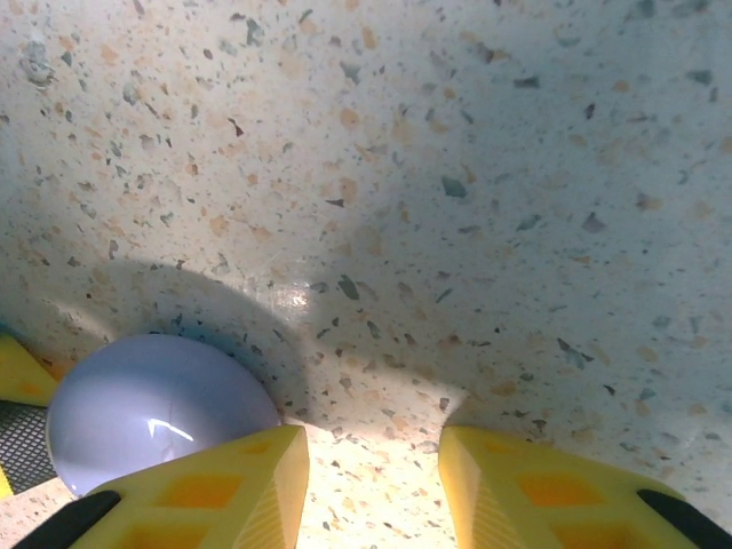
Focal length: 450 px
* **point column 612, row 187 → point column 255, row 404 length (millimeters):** 76
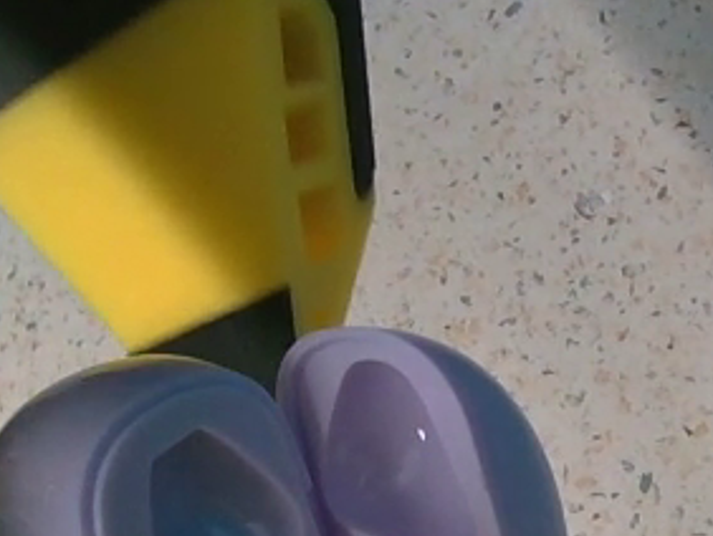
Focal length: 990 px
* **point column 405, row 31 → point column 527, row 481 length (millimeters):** 223
